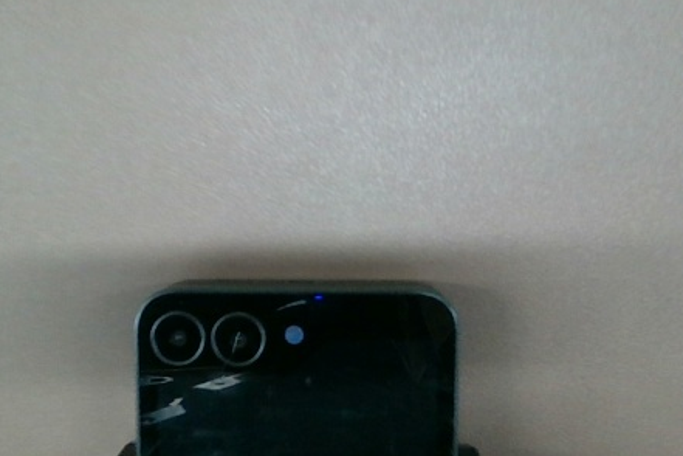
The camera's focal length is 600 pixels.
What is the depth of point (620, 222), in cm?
14.3
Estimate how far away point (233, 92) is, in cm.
14.3
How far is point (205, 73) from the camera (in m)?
0.143
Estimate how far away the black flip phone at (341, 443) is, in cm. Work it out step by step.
Physical span ≈ 6.7 cm
Endpoints: (140, 443), (454, 443)
Apparent span = 454 − 140 = 314 px
Depth = focal length × physical span / apparent span = 600 × 6.7 / 314 = 12.8 cm
